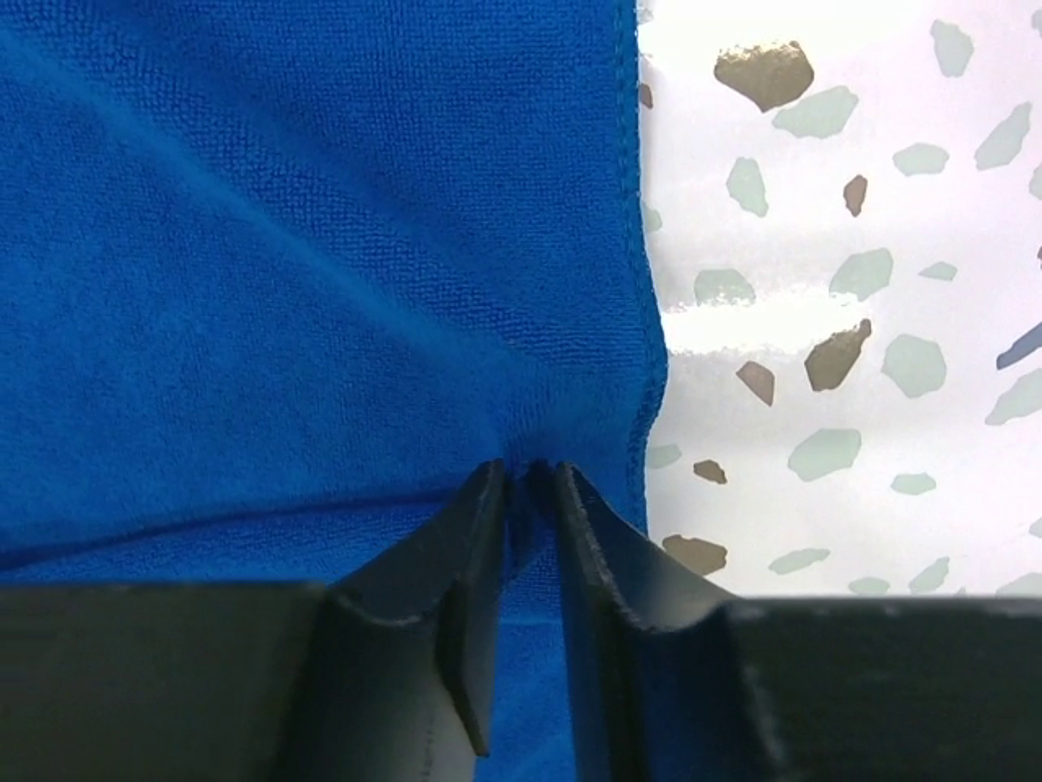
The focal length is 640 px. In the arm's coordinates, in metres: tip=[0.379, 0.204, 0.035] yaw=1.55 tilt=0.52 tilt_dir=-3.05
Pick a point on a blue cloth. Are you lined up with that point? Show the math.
Blue cloth: at (323, 264)
Where the gripper would land: (531, 455)
Offset right in the image ≈ -0.048 m
Offset up in the image ≈ 0.047 m
Image right, in the arm's axes = (cos(yaw), sin(yaw)) = (cos(1.55), sin(1.55)) = (0.021, 1.000)
Image up, in the arm's axes = (-sin(yaw), cos(yaw)) = (-1.000, 0.021)
Move = offset right × image right + offset up × image up = -0.048 × (0.021, 1.000) + 0.047 × (-1.000, 0.021) = (-0.048, -0.047) m
New position = tip + move = (0.379, 0.204) + (-0.048, -0.047) = (0.331, 0.157) m
Length of the move = √((-0.048)² + (-0.047)²) = 0.067 m
Lined up (within 0.02 m)? 0.067 ≥ 0.02, so no
